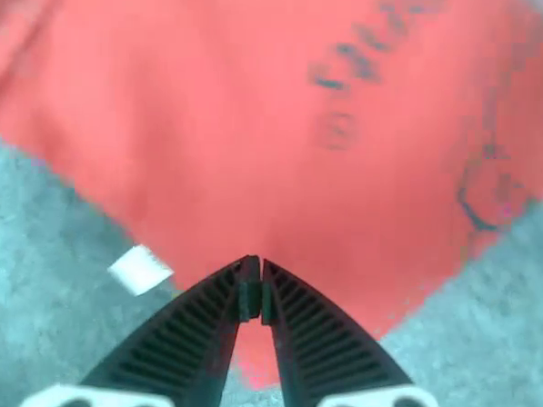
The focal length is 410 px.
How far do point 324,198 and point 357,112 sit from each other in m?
0.034

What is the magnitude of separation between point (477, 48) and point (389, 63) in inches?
1.15

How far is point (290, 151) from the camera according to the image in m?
0.148

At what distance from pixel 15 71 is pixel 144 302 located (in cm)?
9.7

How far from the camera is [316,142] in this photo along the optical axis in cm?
14.7

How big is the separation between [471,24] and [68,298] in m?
0.183

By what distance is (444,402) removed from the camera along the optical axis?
0.184 m

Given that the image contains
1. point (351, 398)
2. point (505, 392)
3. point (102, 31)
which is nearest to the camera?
point (351, 398)

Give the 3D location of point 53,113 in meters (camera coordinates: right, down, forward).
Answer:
(-0.077, -0.032, 0.148)

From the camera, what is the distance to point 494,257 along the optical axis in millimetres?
159

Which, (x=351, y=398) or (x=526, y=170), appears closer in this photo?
(x=351, y=398)

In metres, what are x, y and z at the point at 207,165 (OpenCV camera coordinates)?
(-0.023, -0.014, 0.152)

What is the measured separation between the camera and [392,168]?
14.9 cm

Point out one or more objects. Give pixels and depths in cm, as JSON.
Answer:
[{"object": "white tag", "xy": [140, 268], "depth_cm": 16.7}, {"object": "red cloth", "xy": [214, 121], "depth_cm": 14.6}]

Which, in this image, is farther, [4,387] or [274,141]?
[4,387]

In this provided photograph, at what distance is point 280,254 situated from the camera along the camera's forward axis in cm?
16.2

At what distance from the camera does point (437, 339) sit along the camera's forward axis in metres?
0.173

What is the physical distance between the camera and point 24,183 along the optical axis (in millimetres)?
157
